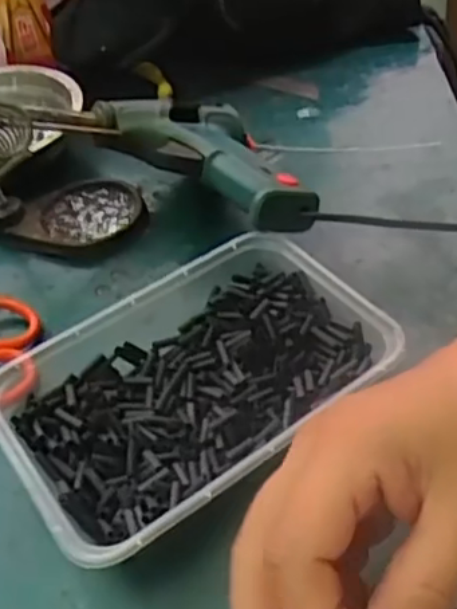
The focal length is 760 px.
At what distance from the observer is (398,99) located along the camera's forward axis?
535mm

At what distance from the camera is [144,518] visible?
0.305m

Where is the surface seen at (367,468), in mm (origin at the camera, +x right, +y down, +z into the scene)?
(41, 47, 222)

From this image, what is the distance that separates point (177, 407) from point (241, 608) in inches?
5.15

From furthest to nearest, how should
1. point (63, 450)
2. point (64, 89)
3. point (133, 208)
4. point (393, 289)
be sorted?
point (64, 89)
point (133, 208)
point (393, 289)
point (63, 450)

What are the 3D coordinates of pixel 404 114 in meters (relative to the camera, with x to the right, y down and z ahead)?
(0.124, -0.134, 0.520)

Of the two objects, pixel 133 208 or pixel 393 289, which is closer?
pixel 393 289

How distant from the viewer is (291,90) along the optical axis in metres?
0.557

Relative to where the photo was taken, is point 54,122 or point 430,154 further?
point 430,154

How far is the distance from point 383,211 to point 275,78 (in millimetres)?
172

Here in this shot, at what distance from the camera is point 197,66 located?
1.861ft

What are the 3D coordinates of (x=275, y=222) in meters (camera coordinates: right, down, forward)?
(0.025, -0.044, 0.397)

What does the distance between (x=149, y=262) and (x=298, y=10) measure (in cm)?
25.4

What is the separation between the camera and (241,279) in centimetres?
39.3

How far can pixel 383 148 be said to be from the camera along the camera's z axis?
0.488m

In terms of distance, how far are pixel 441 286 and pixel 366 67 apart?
0.760 ft

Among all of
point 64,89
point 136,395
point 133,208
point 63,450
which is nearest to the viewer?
point 63,450

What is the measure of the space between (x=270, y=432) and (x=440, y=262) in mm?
155

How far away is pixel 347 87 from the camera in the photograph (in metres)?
0.548

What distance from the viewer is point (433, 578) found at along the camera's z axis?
0.216 metres

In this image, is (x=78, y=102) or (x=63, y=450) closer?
(x=63, y=450)

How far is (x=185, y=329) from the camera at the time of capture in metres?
0.383

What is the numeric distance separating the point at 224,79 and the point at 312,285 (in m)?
0.270
